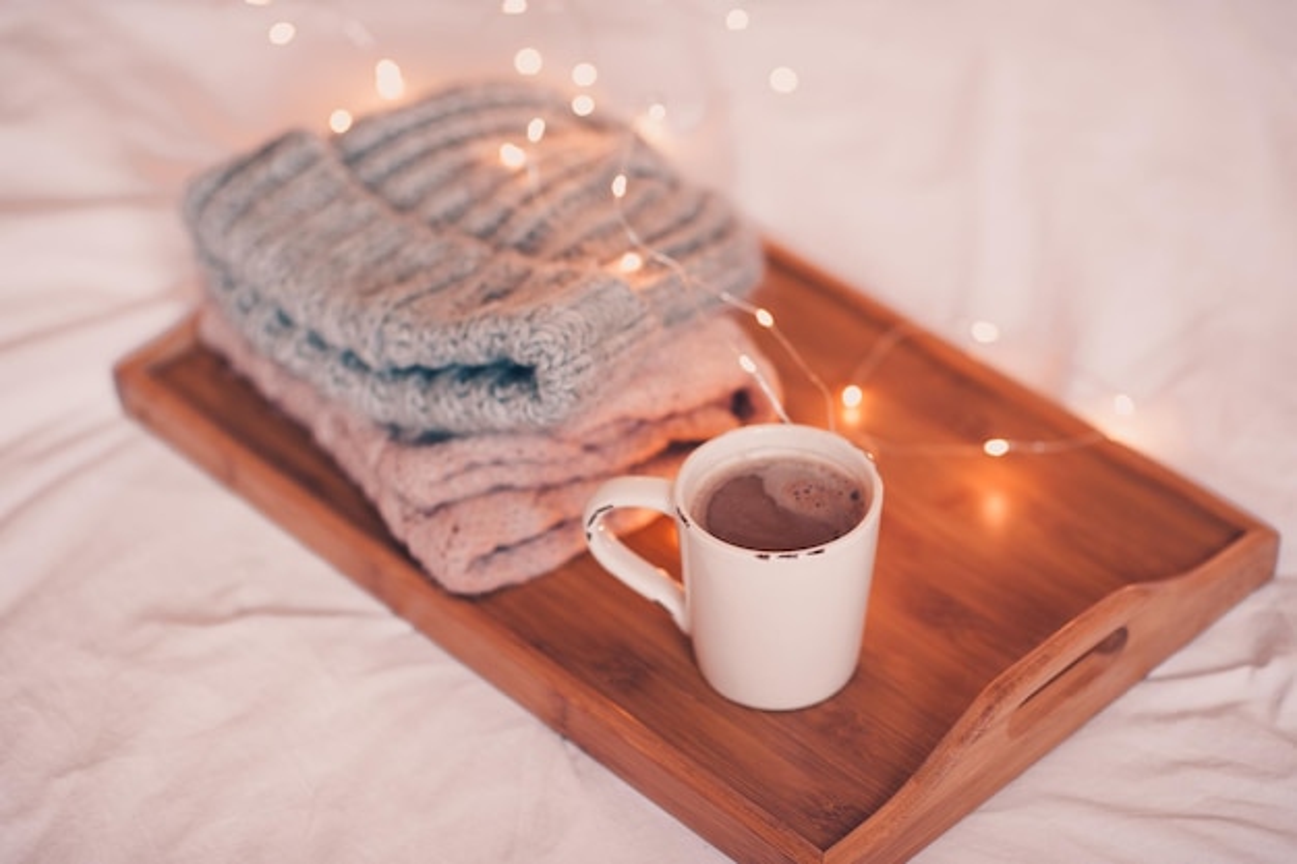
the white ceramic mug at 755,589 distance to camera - 946 mm.
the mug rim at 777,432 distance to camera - 995 mm.
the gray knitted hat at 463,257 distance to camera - 1085 mm.
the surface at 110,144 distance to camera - 1316 mm.
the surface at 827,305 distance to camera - 1210 mm.
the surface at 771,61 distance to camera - 1340 mm.
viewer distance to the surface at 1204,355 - 1169 mm.
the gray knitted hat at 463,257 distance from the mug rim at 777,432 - 180 mm.
